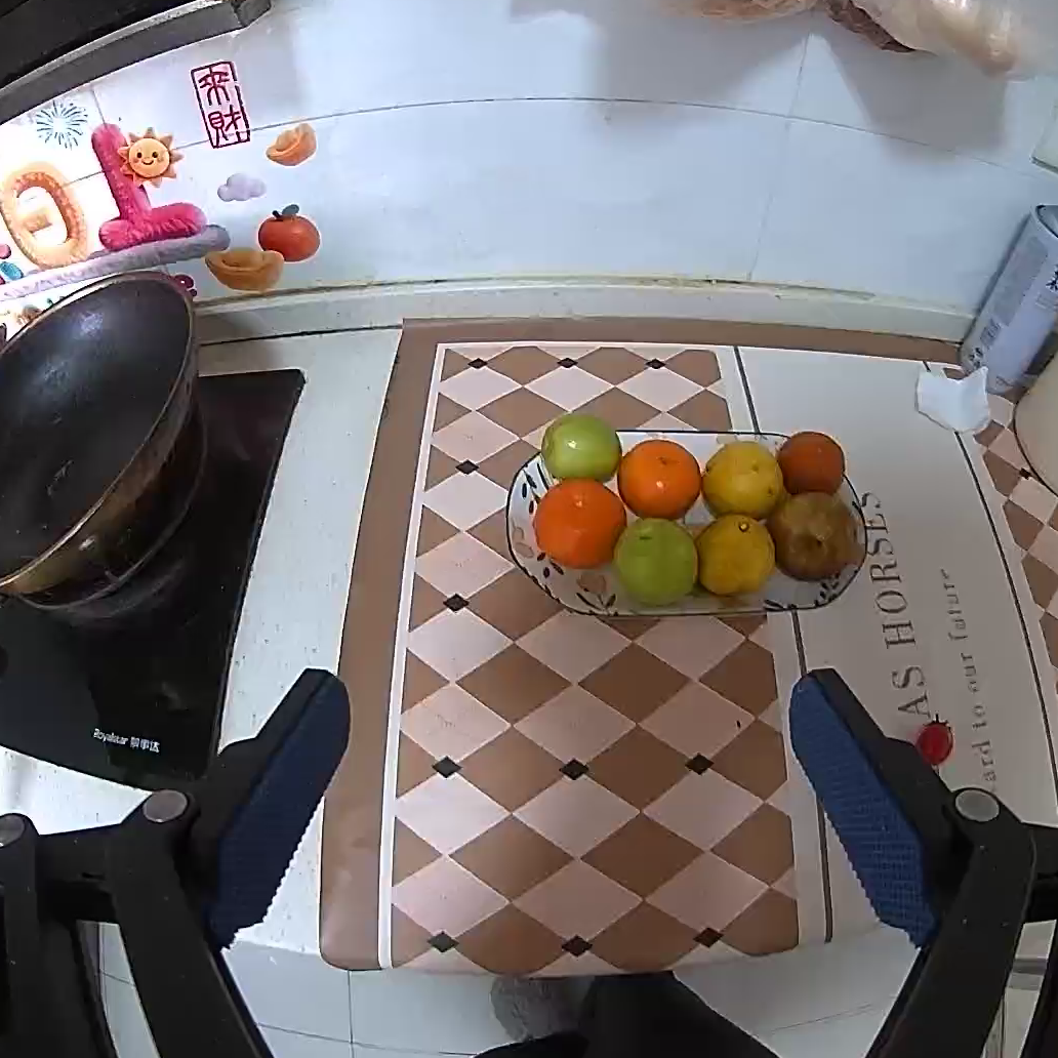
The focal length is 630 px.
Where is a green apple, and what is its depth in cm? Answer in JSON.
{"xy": [581, 449], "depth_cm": 44.4}
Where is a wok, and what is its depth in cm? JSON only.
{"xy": [57, 445], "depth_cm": 43.3}
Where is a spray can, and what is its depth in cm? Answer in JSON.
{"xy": [1054, 250], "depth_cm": 42.2}
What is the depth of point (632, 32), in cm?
36.7
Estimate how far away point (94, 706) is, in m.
0.374
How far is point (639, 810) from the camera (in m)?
0.365
